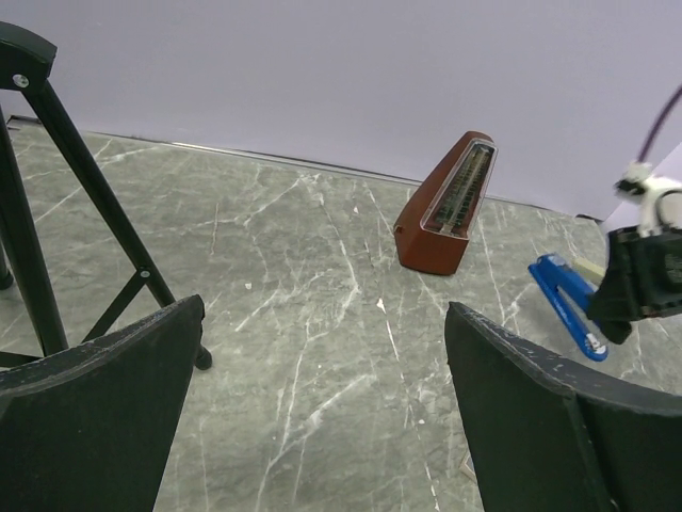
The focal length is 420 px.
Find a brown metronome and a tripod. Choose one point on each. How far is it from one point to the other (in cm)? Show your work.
Brown metronome: pixel (434, 224), depth: about 60.0 cm
Tripod: pixel (27, 56), depth: about 18.5 cm
Offset in the image plane: about 27.9 cm
Depth offset = 60.0 - 18.5 = 41.5 cm
Straight-line distance = sqrt(offset in the image plane^2 + depth offset^2) = sqrt(27.9^2 + 41.5^2) = 50.0 cm
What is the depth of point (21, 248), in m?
0.26
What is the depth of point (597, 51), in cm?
68.4
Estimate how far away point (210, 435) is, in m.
0.39
